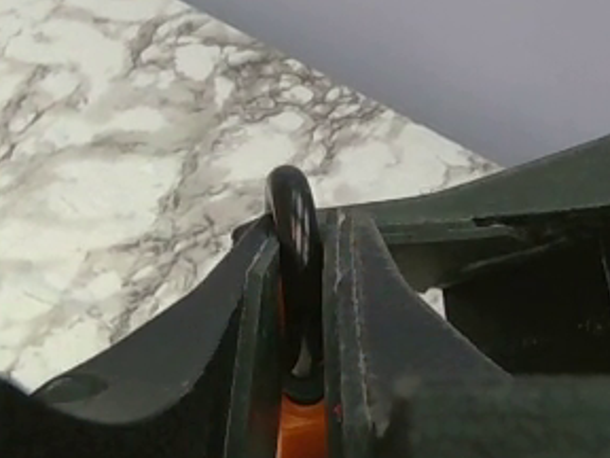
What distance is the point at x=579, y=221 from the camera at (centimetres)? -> 18.2 centimetres.
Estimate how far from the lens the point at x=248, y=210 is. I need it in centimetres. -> 62.5 centimetres.
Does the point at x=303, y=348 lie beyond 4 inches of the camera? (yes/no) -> Yes.
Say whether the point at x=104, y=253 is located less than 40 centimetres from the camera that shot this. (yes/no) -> No.
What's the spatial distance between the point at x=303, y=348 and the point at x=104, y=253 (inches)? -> 17.7 inches.
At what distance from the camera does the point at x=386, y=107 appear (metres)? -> 0.773 metres.
